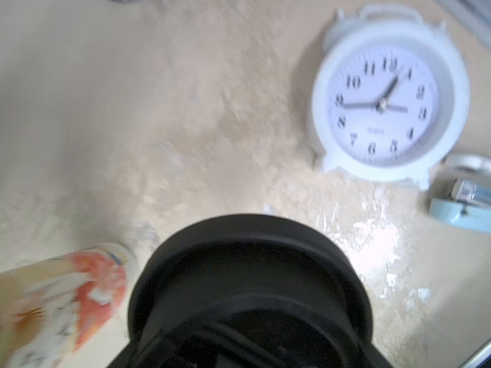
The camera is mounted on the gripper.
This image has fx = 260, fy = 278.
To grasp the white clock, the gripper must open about 0.103 m.
